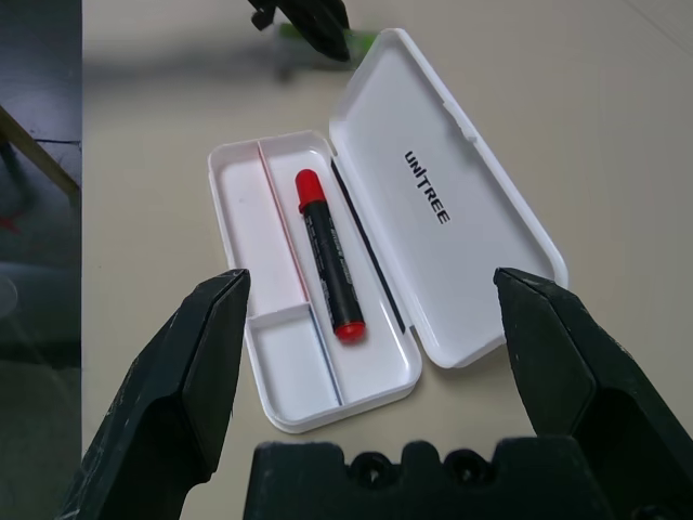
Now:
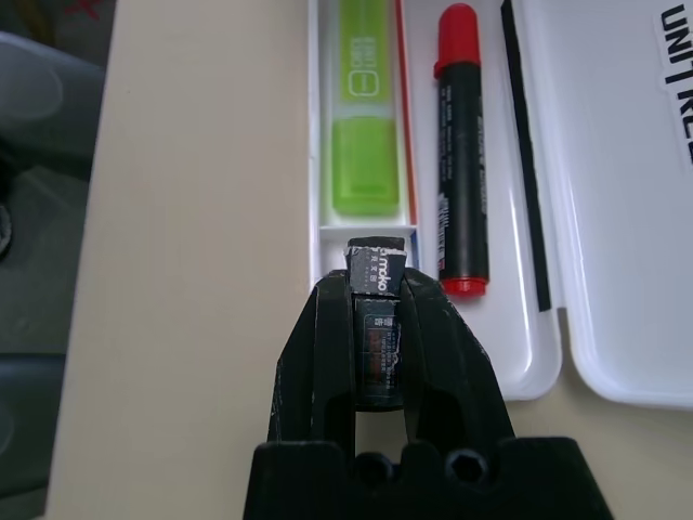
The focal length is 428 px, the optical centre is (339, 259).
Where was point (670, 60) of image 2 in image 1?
[416, 176]
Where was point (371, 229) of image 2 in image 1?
[282, 310]
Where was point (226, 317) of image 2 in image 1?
hidden
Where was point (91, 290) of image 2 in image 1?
[96, 403]
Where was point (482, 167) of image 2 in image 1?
[341, 257]
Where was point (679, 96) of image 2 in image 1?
[425, 193]
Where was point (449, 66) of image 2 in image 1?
[307, 205]
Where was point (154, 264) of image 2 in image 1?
hidden
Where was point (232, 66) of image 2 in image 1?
[170, 237]
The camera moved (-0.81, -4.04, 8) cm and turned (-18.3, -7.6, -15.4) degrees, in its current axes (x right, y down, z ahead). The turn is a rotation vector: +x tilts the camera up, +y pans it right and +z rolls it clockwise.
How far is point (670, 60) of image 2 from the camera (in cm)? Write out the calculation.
Same point in image 1: (416, 176)
Lens distortion: small
Corrected for the turn = (416, 176) rotated by (18.3, 7.6, 15.4) degrees = (532, 51)
Disparity in x = 532 - 670 = -138 px
Pixels from centre = 532 - 339 = 193 px
Depth = (focal length * move right - pixels from centre * move ahead) / disparity = (428 * (-0.81) - 193 * 8) / (-138) = (-346.68 - 1544) / (-138) = -1890.68 / (-138) = 13.7 cm
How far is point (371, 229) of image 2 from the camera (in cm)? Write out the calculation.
Same point in image 1: (282, 310)
Lens distortion: small
Corrected for the turn = (282, 310) rotated by (18.3, 7.6, 15.4) degrees = (345, 164)
Disparity in y = 164 - 229 = -65 px
Pixels from centre = 164 - 259 = -95 px
Depth = (focal length * move down - pixels from centre * move ahead) / disparity = (428 * (-4.04) - (-95) * 8) / (-65) = (-1729.12 - (-760)) / (-65) = -969.12 / (-65) = 14.9 cm
